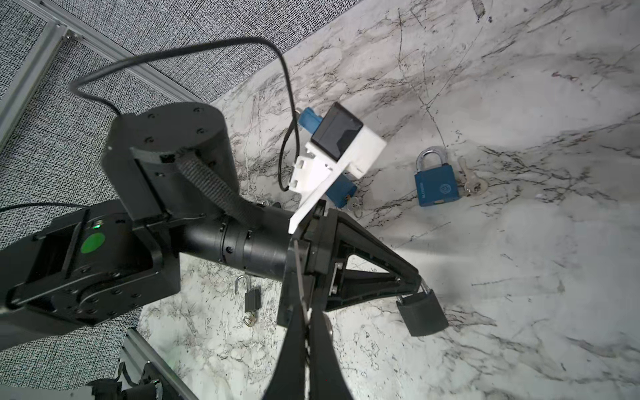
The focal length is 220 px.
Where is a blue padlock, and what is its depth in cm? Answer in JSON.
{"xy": [436, 184], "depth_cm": 23.5}
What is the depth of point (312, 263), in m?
0.14
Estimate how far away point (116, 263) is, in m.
0.15
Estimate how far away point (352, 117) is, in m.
0.15
